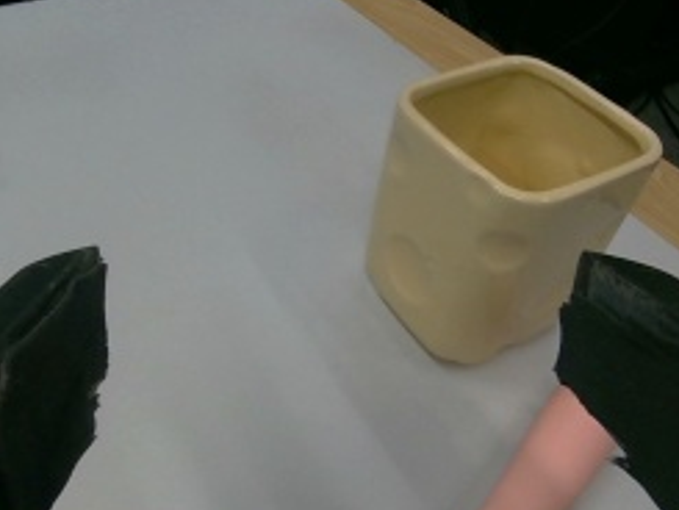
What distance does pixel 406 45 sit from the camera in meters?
0.517

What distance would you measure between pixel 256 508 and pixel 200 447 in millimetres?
34

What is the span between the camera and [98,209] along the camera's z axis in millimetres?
334

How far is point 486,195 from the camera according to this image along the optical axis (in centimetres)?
21.3

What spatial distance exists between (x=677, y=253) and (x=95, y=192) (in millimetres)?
334

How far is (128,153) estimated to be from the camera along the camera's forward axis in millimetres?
371

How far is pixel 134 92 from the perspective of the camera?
0.416 meters

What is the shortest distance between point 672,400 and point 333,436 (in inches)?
7.70

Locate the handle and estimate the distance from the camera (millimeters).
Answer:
(533, 480), 229 millimeters

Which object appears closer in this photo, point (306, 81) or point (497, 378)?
point (497, 378)

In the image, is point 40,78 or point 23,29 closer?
point 40,78

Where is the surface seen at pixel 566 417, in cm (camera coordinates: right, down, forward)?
(8.8, 6.4, 24.7)

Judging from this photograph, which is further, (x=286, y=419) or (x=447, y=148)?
(x=286, y=419)

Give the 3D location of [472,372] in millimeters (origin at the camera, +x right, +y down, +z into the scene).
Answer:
(61, 55, 288)

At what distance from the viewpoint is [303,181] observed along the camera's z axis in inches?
14.54

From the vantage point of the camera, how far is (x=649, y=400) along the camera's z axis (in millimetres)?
81

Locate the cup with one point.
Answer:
(505, 198)

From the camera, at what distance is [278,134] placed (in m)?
0.399

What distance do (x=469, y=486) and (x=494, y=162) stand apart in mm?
151
